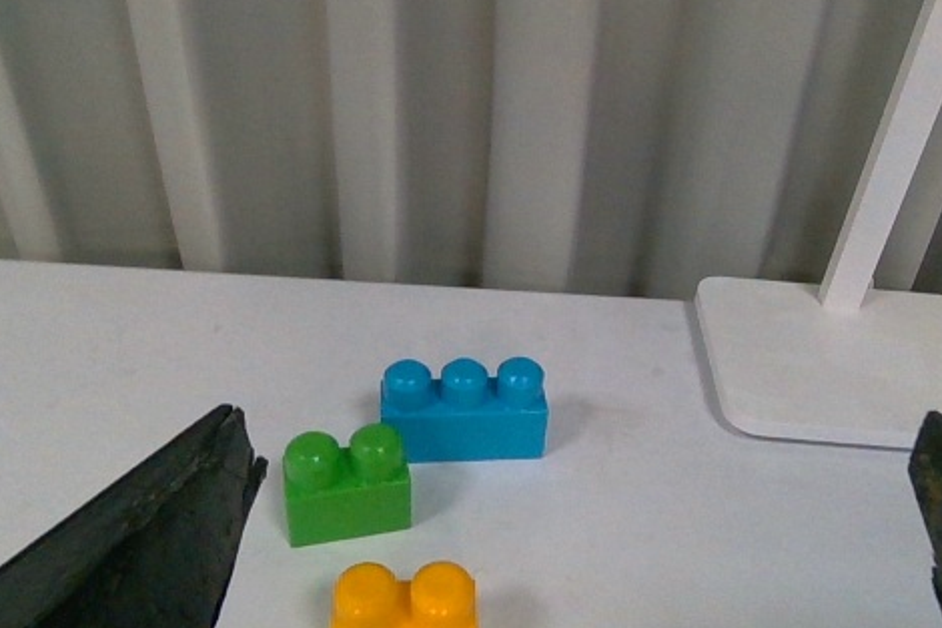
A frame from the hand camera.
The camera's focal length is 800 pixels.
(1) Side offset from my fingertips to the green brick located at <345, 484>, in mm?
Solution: My estimate is 87 mm to the left.
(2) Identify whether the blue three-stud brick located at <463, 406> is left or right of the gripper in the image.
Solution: Left for the blue three-stud brick located at <463, 406>.
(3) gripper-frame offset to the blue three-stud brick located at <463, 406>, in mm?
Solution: It's 29 mm to the left, 224 mm down and 288 mm forward.
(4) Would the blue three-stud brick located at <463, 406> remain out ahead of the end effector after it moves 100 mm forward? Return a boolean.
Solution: True
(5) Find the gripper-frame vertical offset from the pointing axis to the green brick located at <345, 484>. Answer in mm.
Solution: The up/down move of the end effector in its own frame that lines it up with the green brick located at <345, 484> is 224 mm down.
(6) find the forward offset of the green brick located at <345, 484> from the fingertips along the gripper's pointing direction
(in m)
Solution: Around 0.224 m forward.
